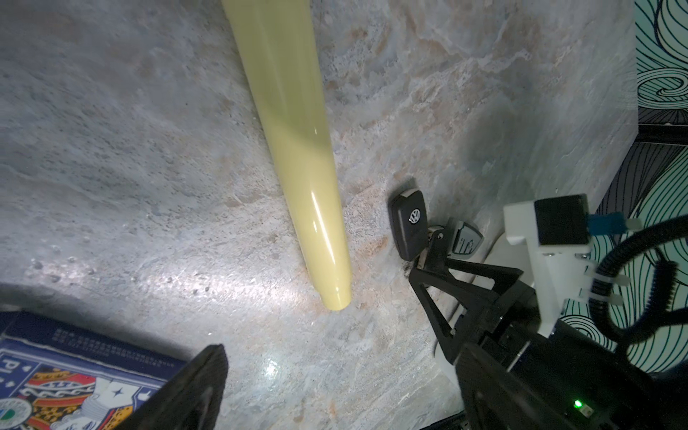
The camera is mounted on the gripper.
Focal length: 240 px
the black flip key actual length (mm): 63
